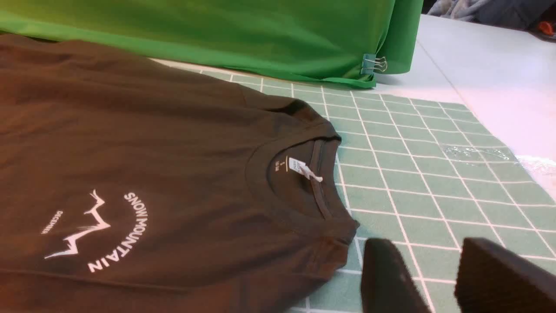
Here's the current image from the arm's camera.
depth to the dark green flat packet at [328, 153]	No dark green flat packet in this image
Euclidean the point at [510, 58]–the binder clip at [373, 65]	39.5 centimetres
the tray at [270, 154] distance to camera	Not found
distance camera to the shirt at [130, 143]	37.7 centimetres
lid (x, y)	Not in view
